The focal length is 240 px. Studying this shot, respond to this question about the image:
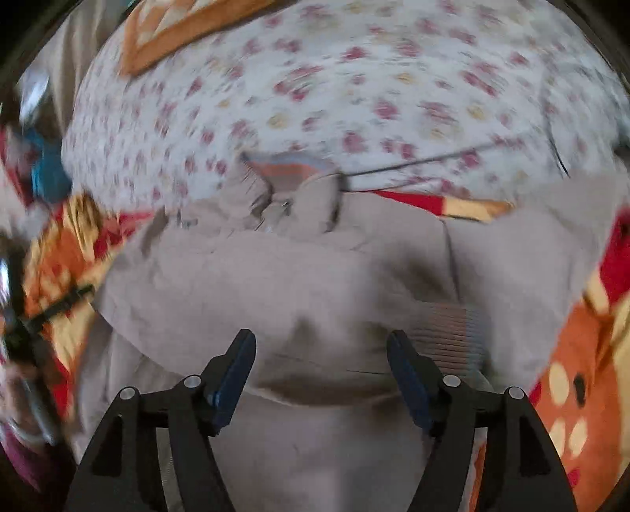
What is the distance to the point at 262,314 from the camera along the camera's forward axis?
0.212 m

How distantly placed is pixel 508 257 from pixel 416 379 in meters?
0.169

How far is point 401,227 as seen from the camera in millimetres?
220

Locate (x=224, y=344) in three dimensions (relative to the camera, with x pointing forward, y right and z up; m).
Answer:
(0.198, -0.085, -0.066)

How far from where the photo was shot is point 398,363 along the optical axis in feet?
0.313

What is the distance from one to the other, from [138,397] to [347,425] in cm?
12.9

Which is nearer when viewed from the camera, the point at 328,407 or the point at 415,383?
the point at 415,383

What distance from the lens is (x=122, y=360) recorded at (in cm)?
18.3

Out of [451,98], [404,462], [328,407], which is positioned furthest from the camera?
[451,98]

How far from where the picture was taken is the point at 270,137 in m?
0.291

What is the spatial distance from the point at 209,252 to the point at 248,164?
0.131m

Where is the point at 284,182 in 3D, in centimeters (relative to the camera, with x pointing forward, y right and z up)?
(30.1, -4.5, 11.3)

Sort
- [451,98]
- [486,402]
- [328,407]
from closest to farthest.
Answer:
[486,402], [328,407], [451,98]

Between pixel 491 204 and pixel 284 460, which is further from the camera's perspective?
pixel 491 204

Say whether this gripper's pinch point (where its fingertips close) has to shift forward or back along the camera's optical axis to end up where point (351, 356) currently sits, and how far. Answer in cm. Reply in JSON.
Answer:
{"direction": "forward", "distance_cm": 4.6}

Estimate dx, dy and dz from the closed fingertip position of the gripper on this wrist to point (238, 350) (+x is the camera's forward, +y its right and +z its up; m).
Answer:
(-0.036, -0.035, 0.003)

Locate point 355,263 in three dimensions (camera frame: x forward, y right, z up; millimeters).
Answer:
(222, 33, 6)

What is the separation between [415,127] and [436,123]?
28mm

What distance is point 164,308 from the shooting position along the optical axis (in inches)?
9.15

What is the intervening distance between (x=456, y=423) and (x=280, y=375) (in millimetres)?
145

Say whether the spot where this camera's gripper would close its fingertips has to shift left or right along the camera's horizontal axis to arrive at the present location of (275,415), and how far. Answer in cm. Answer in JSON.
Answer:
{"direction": "left", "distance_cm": 3.3}

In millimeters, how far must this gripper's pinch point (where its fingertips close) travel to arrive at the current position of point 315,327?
68

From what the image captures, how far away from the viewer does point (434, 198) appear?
0.277 m

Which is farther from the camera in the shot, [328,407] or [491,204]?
[491,204]

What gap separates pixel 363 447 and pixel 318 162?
29.1cm

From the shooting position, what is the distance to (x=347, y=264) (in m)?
0.226

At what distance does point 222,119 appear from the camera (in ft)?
0.972
